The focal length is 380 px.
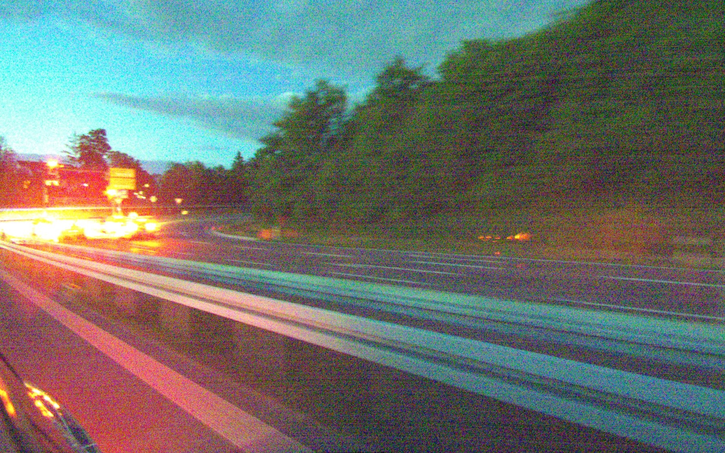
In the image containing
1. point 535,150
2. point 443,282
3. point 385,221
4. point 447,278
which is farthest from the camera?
point 385,221

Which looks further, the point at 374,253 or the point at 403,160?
the point at 403,160

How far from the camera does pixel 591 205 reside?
17.9 metres

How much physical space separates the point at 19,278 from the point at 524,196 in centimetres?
2090

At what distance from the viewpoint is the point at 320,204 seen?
2935 centimetres

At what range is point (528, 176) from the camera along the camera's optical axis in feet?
67.2

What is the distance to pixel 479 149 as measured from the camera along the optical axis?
22408 millimetres

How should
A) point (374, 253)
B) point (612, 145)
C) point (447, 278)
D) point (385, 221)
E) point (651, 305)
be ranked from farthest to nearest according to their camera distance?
point (385, 221)
point (612, 145)
point (374, 253)
point (447, 278)
point (651, 305)

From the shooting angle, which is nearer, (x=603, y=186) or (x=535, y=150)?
(x=603, y=186)

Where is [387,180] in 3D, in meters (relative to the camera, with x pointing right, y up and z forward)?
(1.99, 2.78, 24.18)

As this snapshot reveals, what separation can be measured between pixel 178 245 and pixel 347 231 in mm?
11198

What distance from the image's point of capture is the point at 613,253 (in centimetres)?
1514

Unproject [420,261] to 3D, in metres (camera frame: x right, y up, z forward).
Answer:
(2.21, -1.23, 12.98)

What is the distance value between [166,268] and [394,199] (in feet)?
60.3

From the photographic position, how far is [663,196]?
53.8 feet

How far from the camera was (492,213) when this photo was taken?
21.0m

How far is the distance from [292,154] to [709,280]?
32414 millimetres

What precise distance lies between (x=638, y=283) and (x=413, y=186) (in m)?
16.5

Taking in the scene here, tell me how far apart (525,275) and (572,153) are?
1320cm

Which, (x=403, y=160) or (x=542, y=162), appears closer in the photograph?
(x=542, y=162)

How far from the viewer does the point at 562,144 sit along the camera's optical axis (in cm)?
1864

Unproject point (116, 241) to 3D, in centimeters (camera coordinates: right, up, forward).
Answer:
(-1642, -107, 2576)

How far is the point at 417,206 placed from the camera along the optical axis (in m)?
23.6
